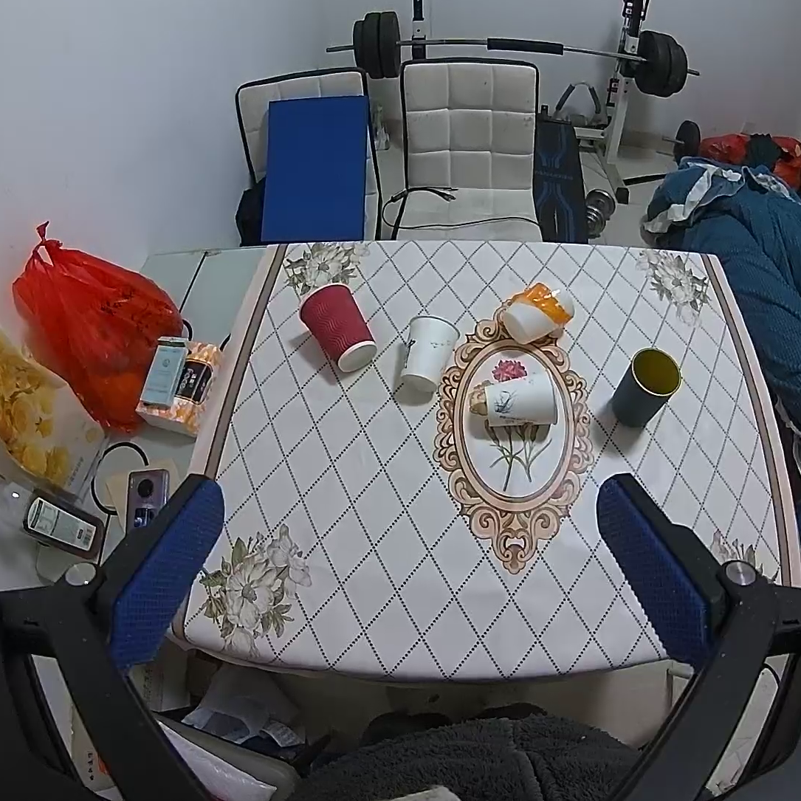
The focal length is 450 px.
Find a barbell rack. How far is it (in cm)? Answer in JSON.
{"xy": [525, 46], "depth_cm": 161.7}
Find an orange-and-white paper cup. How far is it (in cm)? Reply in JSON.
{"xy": [540, 309], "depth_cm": 62.0}
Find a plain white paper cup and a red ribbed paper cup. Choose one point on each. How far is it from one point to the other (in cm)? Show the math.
Plain white paper cup: at (427, 352), depth ≈ 60.1 cm
Red ribbed paper cup: at (337, 326), depth ≈ 62.4 cm
Difference in the image plane ≈ 12.9 cm
Depth difference = 62.4 − 60.1 = 2.3 cm
Straight-line distance = √(difference in the image plane² + depth difference²) = √(12.9² + 2.3²) = 13.1 cm
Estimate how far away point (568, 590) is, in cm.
46.0
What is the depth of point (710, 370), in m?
0.612
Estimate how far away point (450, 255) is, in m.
0.784
